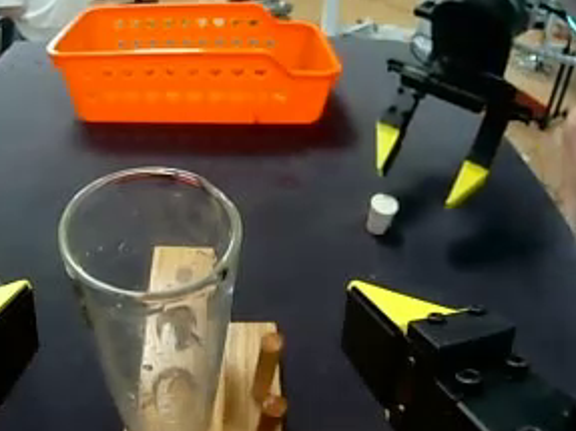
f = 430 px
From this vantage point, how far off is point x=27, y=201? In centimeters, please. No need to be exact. Somewhere near 32cm.
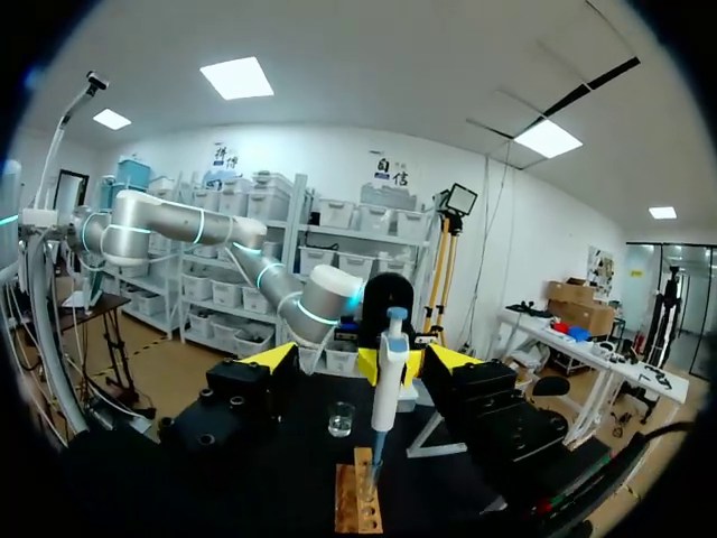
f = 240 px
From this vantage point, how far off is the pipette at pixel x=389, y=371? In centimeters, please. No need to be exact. Somewhere near 19cm.
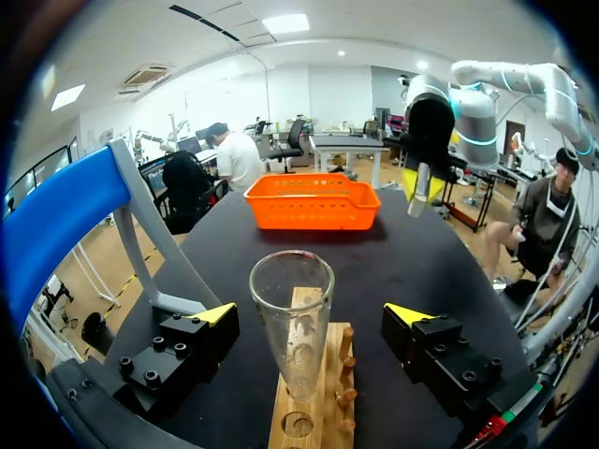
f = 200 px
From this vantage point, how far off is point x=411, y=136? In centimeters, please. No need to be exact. Somewhere near 24cm.
